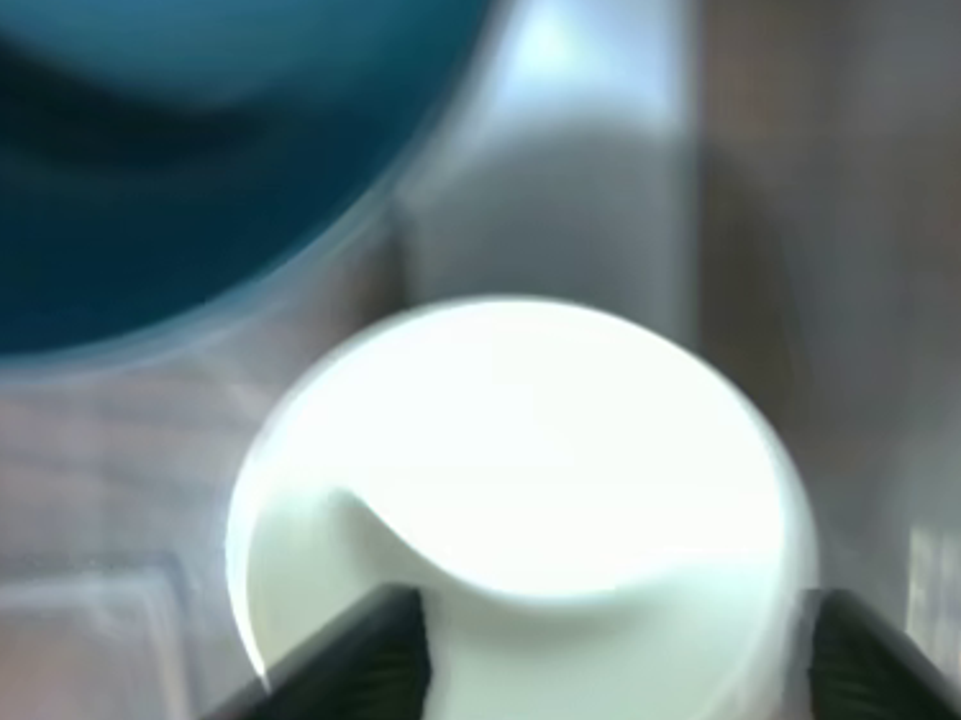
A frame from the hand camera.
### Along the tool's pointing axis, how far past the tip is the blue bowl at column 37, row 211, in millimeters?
87 mm along the approach axis.

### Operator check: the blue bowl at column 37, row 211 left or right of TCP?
Should be left.

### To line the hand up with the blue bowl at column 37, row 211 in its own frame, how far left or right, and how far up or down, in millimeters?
You'd move 113 mm left and 29 mm up.

